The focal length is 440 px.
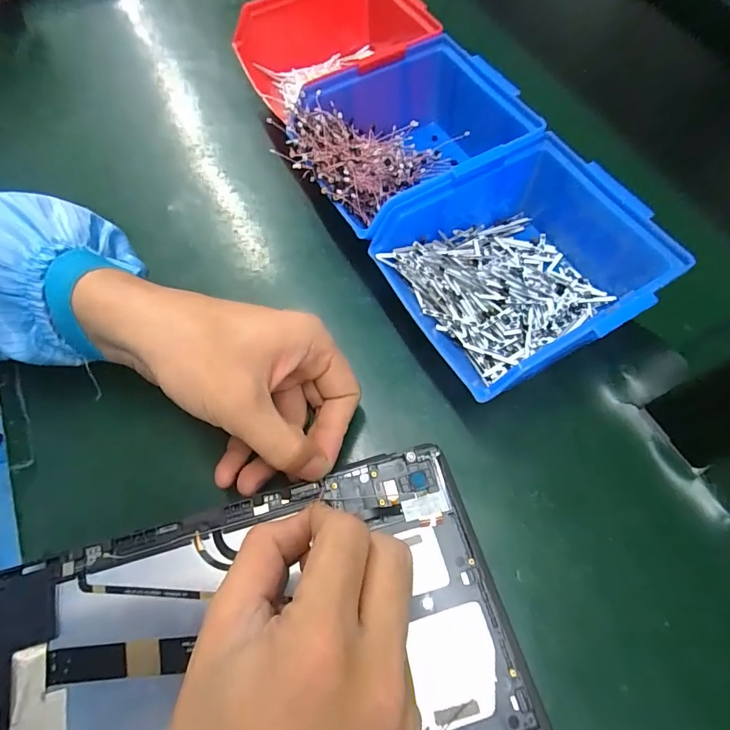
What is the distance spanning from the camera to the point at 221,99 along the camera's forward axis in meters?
0.407

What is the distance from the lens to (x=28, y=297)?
21.3cm

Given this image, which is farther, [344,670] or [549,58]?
[549,58]

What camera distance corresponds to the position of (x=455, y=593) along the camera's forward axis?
206mm

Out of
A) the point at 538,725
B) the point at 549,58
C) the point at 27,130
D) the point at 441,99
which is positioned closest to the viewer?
the point at 538,725

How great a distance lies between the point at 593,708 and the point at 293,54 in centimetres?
50.1

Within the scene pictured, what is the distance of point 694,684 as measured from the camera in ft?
0.692

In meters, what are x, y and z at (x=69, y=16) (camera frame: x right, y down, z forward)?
(-0.324, -0.382, 0.479)

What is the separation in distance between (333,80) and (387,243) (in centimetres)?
13.1

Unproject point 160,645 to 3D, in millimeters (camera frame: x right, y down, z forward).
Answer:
(-94, 128, 200)

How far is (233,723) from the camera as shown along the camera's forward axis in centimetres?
13.1

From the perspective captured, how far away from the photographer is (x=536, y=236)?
0.311m

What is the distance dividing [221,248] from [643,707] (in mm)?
368

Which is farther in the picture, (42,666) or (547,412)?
(547,412)

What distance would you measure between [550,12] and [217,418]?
0.644 metres

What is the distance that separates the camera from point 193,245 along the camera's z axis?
33.2cm

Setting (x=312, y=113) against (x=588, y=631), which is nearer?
(x=588, y=631)

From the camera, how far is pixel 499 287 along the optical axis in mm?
285

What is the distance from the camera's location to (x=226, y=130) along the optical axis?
0.390 meters

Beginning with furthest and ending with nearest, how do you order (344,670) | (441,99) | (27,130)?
(27,130) > (441,99) > (344,670)

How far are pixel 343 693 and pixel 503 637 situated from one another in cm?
10.0

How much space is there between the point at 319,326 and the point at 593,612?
0.203 meters

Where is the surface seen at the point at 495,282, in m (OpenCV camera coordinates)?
(0.085, -0.054, 0.286)
